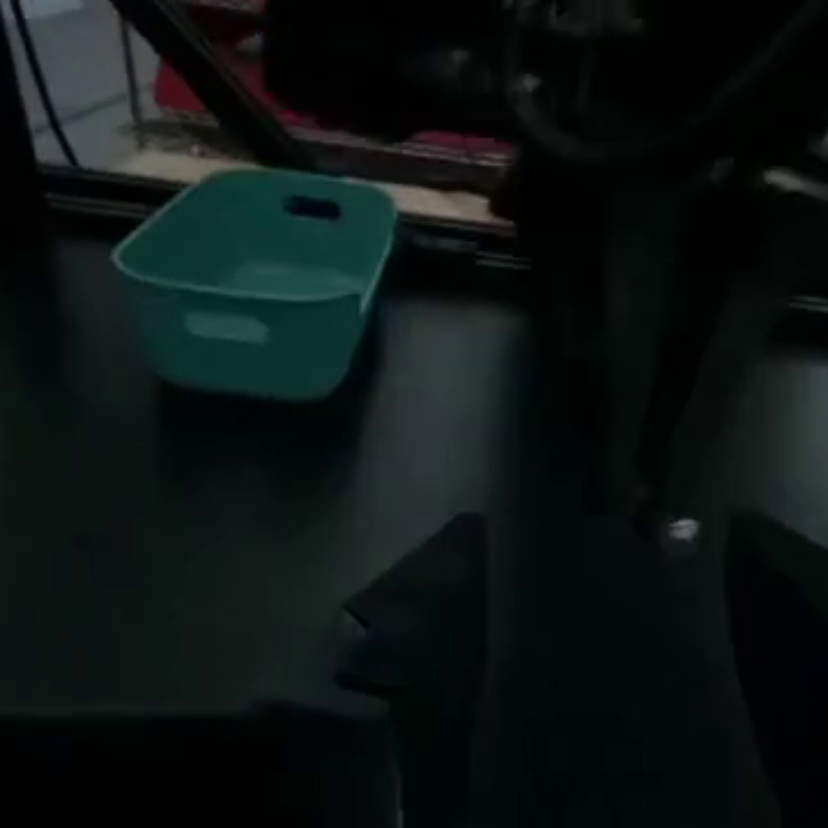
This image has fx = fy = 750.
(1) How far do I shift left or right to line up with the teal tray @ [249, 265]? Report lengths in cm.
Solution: Left by 16.8 cm.
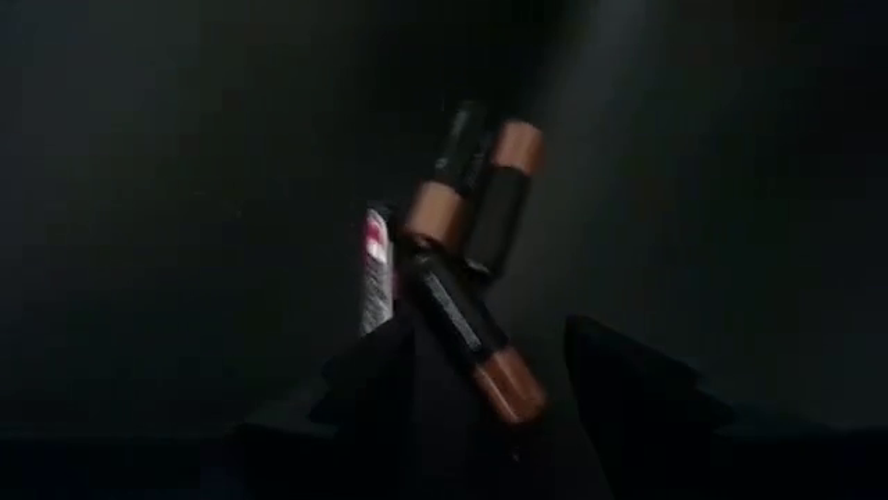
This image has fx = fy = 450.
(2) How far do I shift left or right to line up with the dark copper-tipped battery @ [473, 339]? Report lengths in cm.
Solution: Left by 0.3 cm.
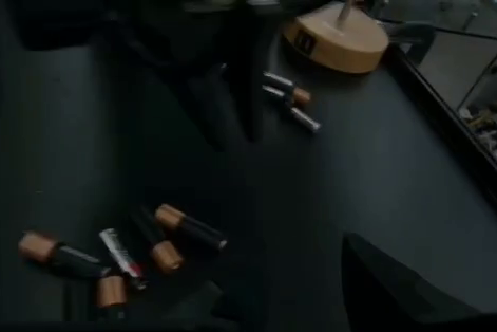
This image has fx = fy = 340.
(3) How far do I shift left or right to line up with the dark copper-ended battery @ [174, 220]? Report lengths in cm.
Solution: Left by 7.2 cm.
